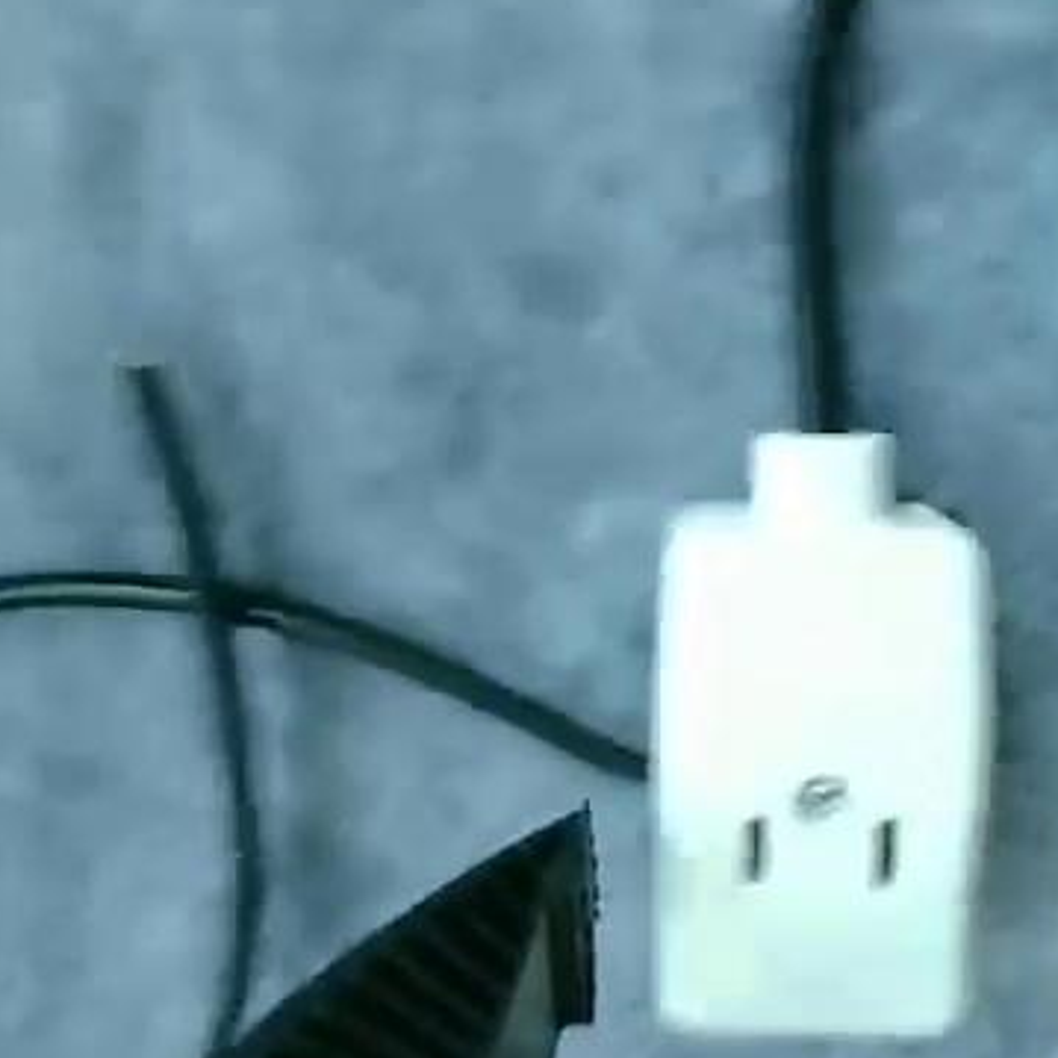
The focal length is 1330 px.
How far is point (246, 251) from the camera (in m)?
0.118
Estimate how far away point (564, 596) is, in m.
0.131
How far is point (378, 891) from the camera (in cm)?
14.7
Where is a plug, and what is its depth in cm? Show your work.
Pixel: (826, 611)
Edges: (823, 437), (823, 1035)
Size in pixels = 1035 - 437 = 598 px
Physical size ~ 5.4 cm
Depth = focal length * physical size / size in pixels = 1330 * 5.4 / 598 = 12.0 cm
